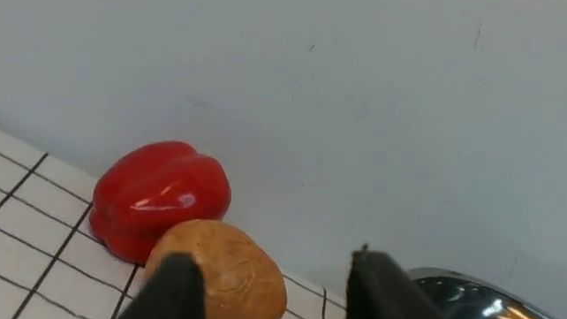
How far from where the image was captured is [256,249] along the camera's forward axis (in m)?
0.508

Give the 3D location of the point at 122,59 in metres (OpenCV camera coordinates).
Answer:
(-0.115, -0.071, 0.563)

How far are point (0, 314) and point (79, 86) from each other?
201 mm

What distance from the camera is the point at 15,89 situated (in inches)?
22.51

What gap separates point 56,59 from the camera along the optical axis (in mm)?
562

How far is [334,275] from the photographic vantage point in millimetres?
642

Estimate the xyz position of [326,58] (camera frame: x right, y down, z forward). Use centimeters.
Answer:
(3.0, -7.2, 56.4)

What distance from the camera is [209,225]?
498 millimetres

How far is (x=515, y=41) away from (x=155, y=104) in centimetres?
26.0

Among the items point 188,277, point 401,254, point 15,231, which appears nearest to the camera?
point 188,277

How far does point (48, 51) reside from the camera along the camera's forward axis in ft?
1.836

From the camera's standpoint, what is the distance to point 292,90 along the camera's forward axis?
574mm

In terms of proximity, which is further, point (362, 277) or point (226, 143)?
point (226, 143)

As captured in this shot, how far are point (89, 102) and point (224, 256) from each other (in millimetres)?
171

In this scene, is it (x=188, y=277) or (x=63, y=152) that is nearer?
(x=188, y=277)

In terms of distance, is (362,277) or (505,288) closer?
(362,277)

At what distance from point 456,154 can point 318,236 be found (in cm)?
12.3

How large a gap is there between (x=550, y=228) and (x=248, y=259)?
26.2cm

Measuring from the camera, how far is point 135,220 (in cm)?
50.6

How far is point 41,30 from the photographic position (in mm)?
553

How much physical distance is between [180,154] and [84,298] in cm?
11.8

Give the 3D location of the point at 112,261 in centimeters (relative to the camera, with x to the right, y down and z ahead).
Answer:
(-11.0, 6.5, 51.6)

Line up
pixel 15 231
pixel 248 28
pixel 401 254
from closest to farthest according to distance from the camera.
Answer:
1. pixel 15 231
2. pixel 248 28
3. pixel 401 254
